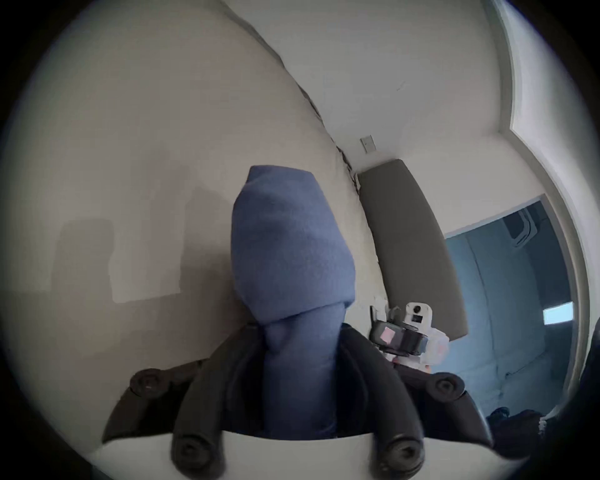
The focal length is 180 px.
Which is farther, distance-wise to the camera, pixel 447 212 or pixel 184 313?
pixel 447 212

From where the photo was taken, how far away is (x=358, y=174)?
5.112ft

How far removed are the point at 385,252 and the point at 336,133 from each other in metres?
0.98

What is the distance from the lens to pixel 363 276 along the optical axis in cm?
59.4

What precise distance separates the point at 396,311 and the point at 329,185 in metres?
0.84

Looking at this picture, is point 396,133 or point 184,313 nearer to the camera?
point 184,313

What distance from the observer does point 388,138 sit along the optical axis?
121.7 centimetres

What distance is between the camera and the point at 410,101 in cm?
88.9

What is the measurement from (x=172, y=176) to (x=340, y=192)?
0.64 metres

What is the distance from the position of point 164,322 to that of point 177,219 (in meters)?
0.07

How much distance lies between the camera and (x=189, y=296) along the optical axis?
0.10m

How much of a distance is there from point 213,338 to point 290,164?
12.34 inches

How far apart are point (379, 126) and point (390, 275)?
1.14 m

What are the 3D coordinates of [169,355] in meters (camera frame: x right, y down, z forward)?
(-0.083, 0.073, 0.077)

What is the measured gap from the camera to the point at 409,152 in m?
1.30

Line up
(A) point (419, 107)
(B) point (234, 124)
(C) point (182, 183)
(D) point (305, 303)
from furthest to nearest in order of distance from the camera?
1. (A) point (419, 107)
2. (B) point (234, 124)
3. (C) point (182, 183)
4. (D) point (305, 303)

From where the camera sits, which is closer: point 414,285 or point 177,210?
point 177,210

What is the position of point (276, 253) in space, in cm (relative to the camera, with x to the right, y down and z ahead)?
(-1.1, 0.6, 8.3)

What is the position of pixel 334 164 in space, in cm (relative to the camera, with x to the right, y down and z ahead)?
(16.8, -37.0, 80.5)

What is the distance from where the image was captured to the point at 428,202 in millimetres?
1140

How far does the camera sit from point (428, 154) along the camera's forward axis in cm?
125.8

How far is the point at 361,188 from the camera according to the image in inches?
57.39

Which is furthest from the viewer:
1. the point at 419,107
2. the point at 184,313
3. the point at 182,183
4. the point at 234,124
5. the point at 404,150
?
the point at 404,150
